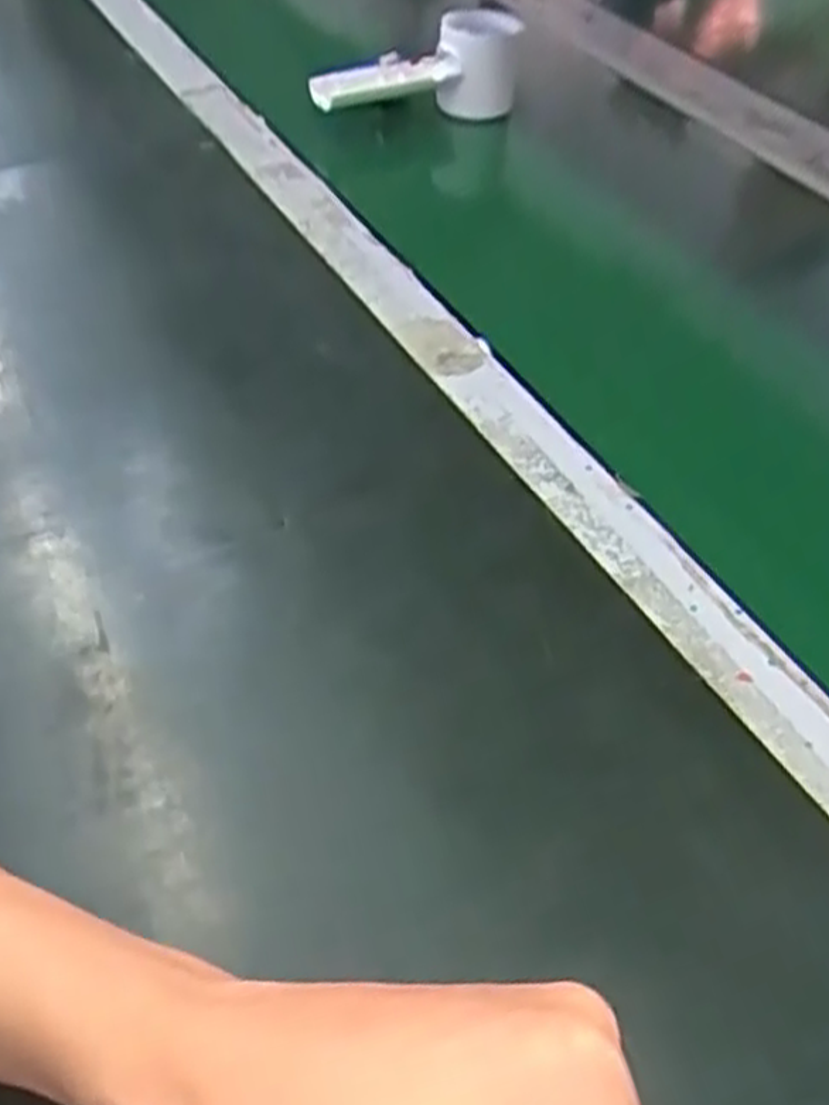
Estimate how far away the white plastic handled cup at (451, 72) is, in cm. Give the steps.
Opposite edges: (308, 80), (515, 92)
Actual span: about 15.2 cm
Span in pixels = sqrt((515 - 308)^2 + (92 - 80)^2) = 207 px
Focal length: about 990 px
Depth = focal length * actual span / span in pixels = 990 * 15.2 / 207 = 72.7 cm
